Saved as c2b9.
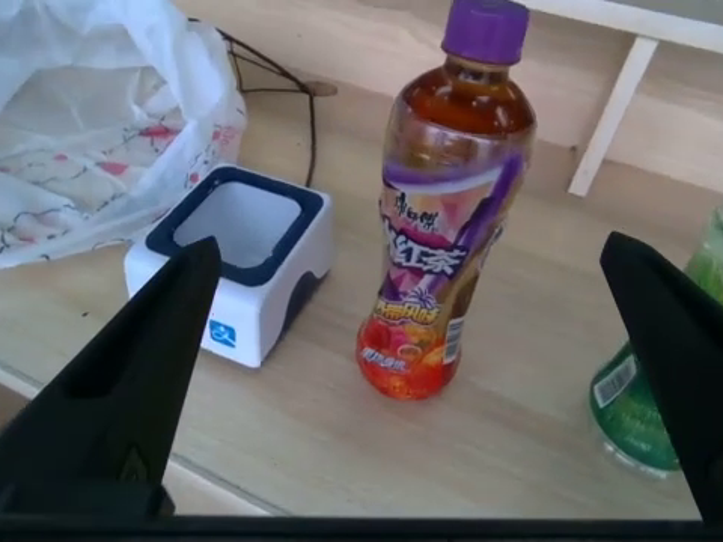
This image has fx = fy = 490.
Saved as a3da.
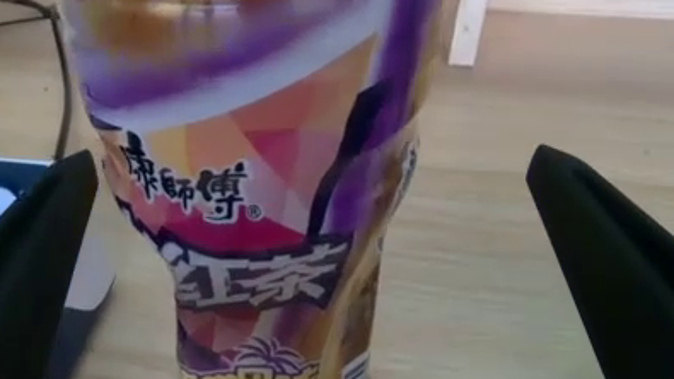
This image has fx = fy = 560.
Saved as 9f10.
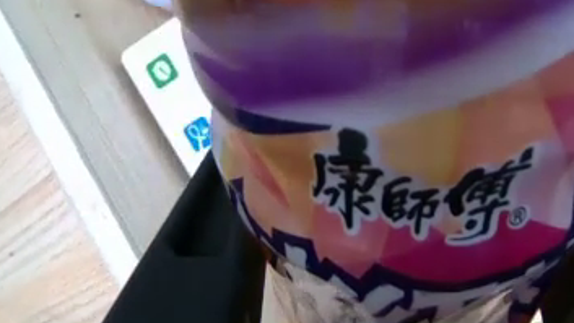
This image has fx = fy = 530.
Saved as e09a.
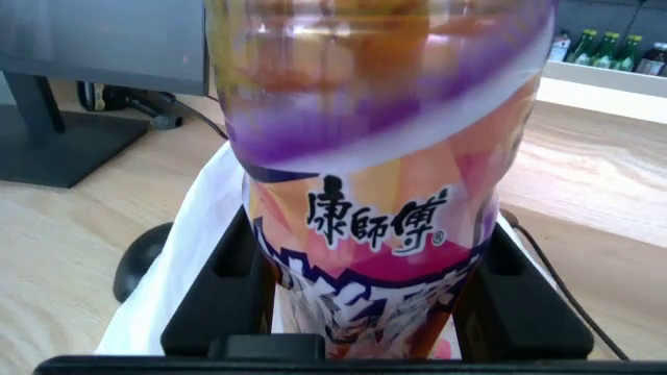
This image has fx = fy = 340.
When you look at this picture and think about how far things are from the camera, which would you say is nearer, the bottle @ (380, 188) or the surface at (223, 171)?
bottle @ (380, 188)
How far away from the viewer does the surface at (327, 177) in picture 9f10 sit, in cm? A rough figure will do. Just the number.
7
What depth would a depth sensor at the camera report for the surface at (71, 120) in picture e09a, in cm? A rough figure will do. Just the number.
50
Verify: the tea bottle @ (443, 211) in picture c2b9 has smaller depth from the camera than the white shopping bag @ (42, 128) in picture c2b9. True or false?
true
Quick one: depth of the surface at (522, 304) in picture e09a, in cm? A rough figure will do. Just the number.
7
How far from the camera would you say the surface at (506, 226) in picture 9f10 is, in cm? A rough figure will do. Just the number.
7
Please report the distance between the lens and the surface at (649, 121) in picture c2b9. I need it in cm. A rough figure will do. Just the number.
51
